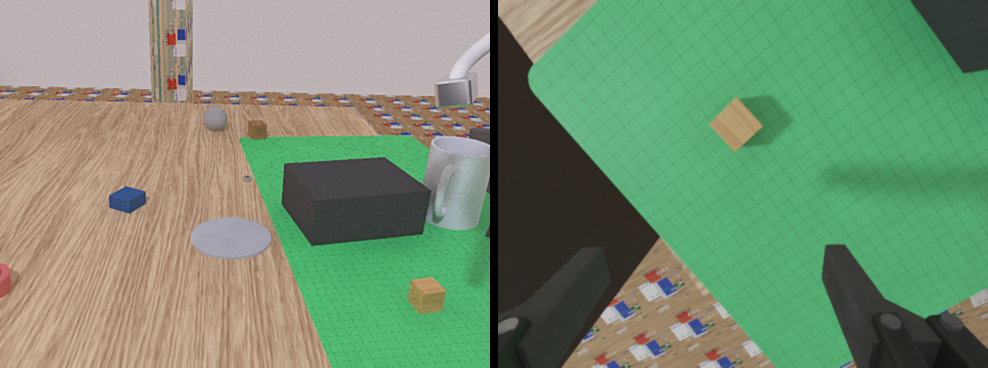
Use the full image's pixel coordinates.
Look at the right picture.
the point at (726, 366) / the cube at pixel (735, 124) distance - 157.1 cm.
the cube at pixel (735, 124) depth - 18.4 cm.
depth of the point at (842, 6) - 18.7 cm.
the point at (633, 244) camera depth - 53.6 cm.
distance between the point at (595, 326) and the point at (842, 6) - 166.9 cm.
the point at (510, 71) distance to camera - 48.3 cm.
